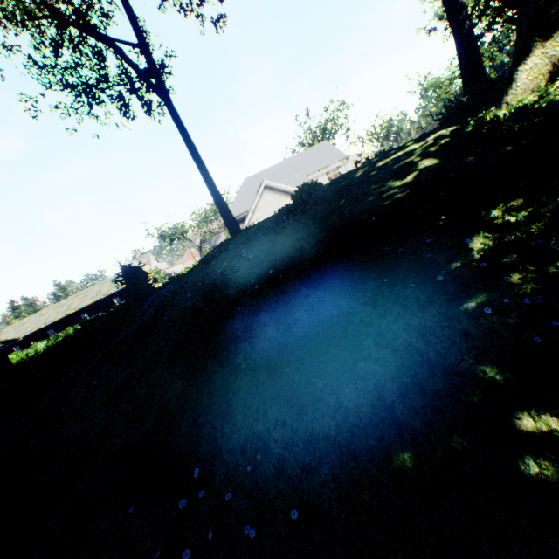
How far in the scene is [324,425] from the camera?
3004mm

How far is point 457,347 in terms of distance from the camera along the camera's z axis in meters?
2.97

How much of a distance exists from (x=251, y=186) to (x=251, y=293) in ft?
137

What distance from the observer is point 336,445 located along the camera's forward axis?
2795 mm

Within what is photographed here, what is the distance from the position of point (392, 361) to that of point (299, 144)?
70099 mm

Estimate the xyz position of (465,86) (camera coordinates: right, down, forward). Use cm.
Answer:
(743, -774, 1119)

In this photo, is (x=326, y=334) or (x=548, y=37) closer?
(x=326, y=334)

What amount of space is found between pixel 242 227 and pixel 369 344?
3195cm

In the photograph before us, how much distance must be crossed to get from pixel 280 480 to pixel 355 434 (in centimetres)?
88

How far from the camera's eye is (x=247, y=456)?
3168mm

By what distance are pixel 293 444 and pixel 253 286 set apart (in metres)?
3.87

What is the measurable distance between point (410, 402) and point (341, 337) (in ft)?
3.89

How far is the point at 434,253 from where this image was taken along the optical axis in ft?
13.3

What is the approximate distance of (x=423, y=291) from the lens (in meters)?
3.72

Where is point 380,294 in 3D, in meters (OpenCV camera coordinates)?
(1.47, 0.22, 4.08)

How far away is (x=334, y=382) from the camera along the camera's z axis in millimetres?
3344

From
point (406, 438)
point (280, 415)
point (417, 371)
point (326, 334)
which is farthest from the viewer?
point (326, 334)

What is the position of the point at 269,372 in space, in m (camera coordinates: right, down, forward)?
(-0.14, 1.32, 3.98)

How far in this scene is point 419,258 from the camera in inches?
160

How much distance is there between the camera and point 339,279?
4.67 metres

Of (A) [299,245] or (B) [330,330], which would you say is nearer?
(B) [330,330]

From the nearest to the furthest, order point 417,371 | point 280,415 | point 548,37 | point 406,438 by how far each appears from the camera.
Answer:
point 406,438, point 417,371, point 280,415, point 548,37

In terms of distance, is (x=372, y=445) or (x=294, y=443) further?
(x=294, y=443)
